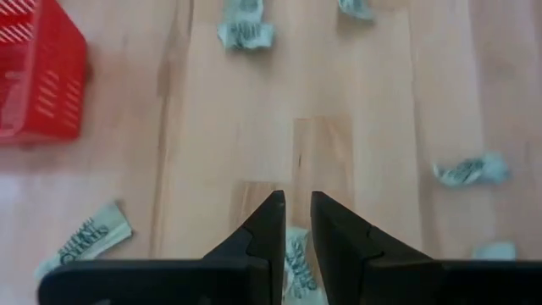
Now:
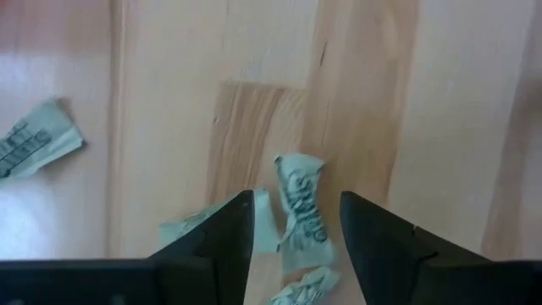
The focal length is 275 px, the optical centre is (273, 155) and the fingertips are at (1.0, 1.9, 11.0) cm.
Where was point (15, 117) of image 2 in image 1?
[85, 217]
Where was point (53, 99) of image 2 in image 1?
[114, 201]
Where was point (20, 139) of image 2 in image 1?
[88, 233]
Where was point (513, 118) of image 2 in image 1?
[420, 199]
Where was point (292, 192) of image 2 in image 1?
[289, 253]
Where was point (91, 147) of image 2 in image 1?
[137, 236]
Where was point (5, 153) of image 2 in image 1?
[75, 244]
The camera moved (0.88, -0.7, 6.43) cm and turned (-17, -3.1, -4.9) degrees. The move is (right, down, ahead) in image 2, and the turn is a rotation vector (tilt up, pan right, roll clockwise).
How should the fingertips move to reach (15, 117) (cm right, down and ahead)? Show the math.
Match in image 1: (85, 217)
Lens distortion: small
With the camera's turn undone = (85, 217) rotated by (17, 3.1, 4.9) degrees = (107, 119)
Parallax in x = 107 - 15 = 92 px
Pixels from centre = 107 - 273 = -166 px
Depth = (focal length · move right - pixels from centre · move ahead) / parallax = (275 · 0.88 - (-166) · 6.43) / 92 = (242 - (-1067.38)) / 92 = 1309.38 / 92 = 14.2 cm
Right of the camera ≈ -13.5 cm
Down from the camera ≈ -2.0 cm
From the fingertips = (right, down, depth) - fingertips = (-13.5, -2.0, 14.2) - (1.0, 1.9, 11.0) = (-14.5, -3.9, 3.2) cm
Would closing now pinch that exact spot? no
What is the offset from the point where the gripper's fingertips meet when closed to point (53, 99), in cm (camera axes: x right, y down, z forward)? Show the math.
Match in image 1: (114, 201)
Lens distortion: small
With the camera's turn undone = (114, 201) rotated by (17, 3.1, 4.9) degrees = (133, 106)
Parallax in x = 133 - 53 = 80 px
Pixels from centre = 133 - 273 = -140 px
Depth = (focal length · move right - pixels from centre · move ahead) / parallax = (275 · 0.88 - (-140) · 6.43) / 80 = (242 - (-900.2)) / 80 = 1142.2 / 80 = 14.3 cm
Right of the camera = (x - centre x) · depth / focal length = (53 - 273) · 14.3 / 275 = -11.4 cm
Down from the camera = (y - centre y) · depth / focal length = (99 - 155) · 14.3 / 275 = -2.9 cm
From the fingertips = (right, down, depth) - fingertips = (-11.4, -2.9, 14.3) - (1.0, 1.9, 11.0) = (-12.4, -4.8, 3.3) cm
Would closing now pinch that exact spot? no
